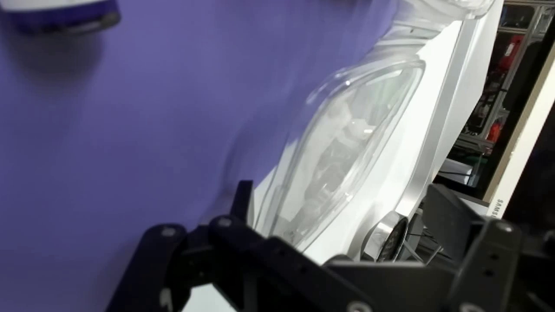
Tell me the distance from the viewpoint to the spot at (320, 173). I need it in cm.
24.7 cm
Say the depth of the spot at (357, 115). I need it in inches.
10.2 in
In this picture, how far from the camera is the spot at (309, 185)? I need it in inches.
9.4 in
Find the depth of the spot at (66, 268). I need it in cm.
11.6 cm
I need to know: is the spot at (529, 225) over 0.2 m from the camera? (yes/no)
yes
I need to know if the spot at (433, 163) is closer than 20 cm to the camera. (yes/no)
no
